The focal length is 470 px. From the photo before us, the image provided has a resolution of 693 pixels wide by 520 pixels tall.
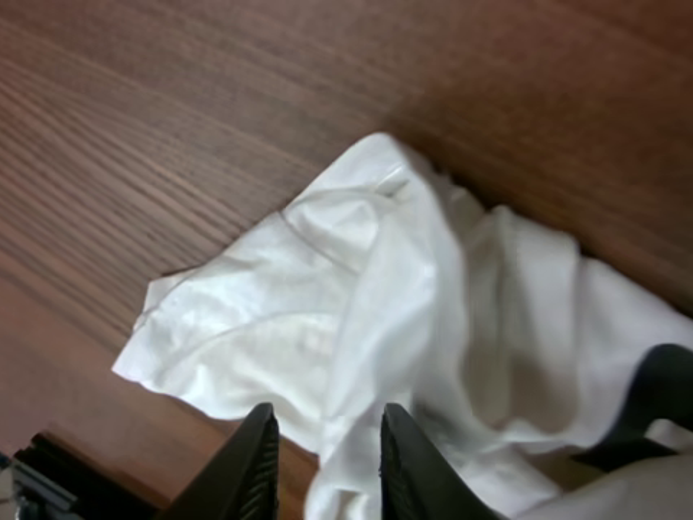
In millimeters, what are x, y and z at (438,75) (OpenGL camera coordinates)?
(25, 51, -130)

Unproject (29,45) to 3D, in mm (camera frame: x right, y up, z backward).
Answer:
(-116, 78, -166)

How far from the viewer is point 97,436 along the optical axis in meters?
0.28

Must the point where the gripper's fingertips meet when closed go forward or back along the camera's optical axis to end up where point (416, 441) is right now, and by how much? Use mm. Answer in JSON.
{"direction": "back", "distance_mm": 19}

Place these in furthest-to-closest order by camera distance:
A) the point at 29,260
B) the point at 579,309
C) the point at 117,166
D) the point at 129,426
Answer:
the point at 129,426 > the point at 29,260 > the point at 117,166 > the point at 579,309

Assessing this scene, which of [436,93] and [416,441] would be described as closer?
[416,441]

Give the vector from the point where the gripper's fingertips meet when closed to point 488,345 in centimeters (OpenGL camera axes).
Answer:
(4.2, 1.1, -3.3)

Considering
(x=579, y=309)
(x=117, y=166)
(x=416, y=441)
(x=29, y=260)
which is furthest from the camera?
(x=29, y=260)

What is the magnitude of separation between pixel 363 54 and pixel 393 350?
8.4 centimetres

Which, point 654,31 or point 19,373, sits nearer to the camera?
point 654,31

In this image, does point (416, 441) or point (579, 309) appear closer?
point (416, 441)

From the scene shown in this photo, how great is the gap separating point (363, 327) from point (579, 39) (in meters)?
0.09

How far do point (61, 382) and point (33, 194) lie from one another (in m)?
0.12

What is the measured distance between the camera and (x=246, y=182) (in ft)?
0.54

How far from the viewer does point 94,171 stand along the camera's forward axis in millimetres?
184

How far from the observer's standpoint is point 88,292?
0.717 ft

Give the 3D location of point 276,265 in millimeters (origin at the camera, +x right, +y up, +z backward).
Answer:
(-23, -2, -155)

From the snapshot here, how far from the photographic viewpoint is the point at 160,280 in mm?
197

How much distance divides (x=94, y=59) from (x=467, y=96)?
0.420 feet

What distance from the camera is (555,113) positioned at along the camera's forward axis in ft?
0.41

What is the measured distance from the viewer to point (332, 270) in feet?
0.50

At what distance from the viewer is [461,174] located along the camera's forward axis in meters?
0.14

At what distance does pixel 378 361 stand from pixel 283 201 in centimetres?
6.6

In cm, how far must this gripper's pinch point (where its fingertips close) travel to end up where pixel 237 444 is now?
2.5

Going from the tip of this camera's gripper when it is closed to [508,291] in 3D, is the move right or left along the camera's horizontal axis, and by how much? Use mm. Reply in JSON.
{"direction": "right", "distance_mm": 49}

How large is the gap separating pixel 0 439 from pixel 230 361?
0.26 metres

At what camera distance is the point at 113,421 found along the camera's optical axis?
26.4 cm
